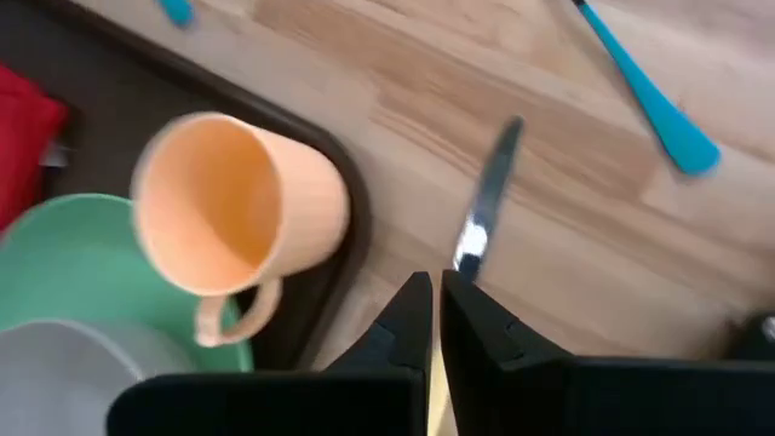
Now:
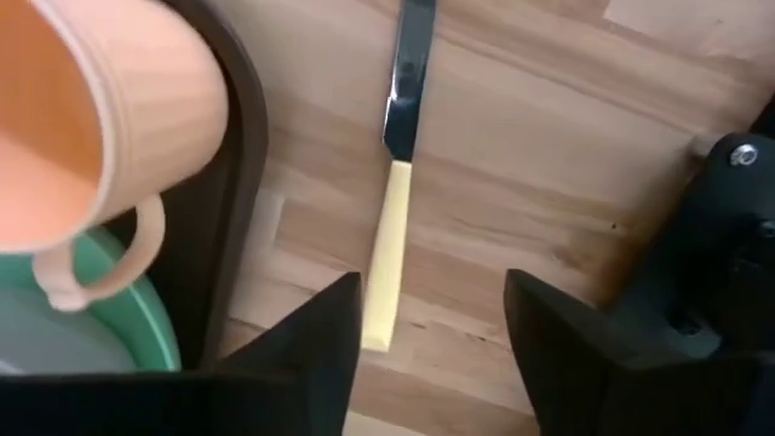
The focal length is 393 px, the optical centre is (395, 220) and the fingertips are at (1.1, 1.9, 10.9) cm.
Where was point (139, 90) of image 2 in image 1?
[305, 205]
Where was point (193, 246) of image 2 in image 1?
[289, 323]
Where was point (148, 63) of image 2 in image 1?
[312, 190]
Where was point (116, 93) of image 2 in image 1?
[294, 205]
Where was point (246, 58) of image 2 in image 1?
[366, 194]
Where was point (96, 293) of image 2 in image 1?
[224, 339]
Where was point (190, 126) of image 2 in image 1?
[322, 233]
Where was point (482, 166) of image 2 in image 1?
[533, 300]
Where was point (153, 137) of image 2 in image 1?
[300, 235]
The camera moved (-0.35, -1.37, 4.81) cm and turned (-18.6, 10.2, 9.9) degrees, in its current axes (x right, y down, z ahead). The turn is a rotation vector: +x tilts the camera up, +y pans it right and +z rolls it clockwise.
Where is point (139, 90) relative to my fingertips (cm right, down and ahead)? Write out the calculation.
In image 1: (305, 205)
Lens distortion: small
Corrected for the turn = (305, 205) rotated by (18.6, -10.2, -9.9) degrees = (205, 91)
Parallax in x = 205 - 139 = 66 px
Pixels from centre = 205 - 395 = -190 px
Depth = (focal length * move right - pixels from centre * move ahead) / parallax = (393 * (-0.35) - (-190) * 4.81) / 66 = (-137.55 - (-913.9)) / 66 = 776.35 / 66 = 11.8 cm
Right of the camera = (x - centre x) * depth / focal length = (139 - 395) * 11.8 / 393 = -7.7 cm
Down from the camera = (y - centre y) * depth / focal length = (90 - 220) * 11.8 / 393 = -3.9 cm
From the fingertips = (right, down, depth) - fingertips = (-7.7, -3.9, 11.8) - (1.1, 1.9, 10.9) = (-8.8, -5.8, 0.9) cm
If I closed now, would that point be between the fingertips? no
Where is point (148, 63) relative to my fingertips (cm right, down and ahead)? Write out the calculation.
In image 1: (312, 190)
Lens distortion: small
Corrected for the turn = (312, 190) rotated by (18.6, -10.2, -9.9) degrees = (208, 72)
Parallax in x = 208 - 148 = 60 px
Pixels from centre = 208 - 395 = -187 px
Depth = (focal length * move right - pixels from centre * move ahead) / parallax = (393 * (-0.35) - (-187) * 4.81) / 60 = (-137.55 - (-899.47)) / 60 = 761.92 / 60 = 12.7 cm
Right of the camera = (x - centre x) * depth / focal length = (148 - 395) * 12.7 / 393 = -8.0 cm
Down from the camera = (y - centre y) * depth / focal length = (63 - 220) * 12.7 / 393 = -5.1 cm
From the fingertips = (right, down, depth) - fingertips = (-8.0, -5.1, 12.7) - (1.1, 1.9, 10.9) = (-9.1, -7.0, 1.8) cm
If I closed now, would that point be between the fingertips? no
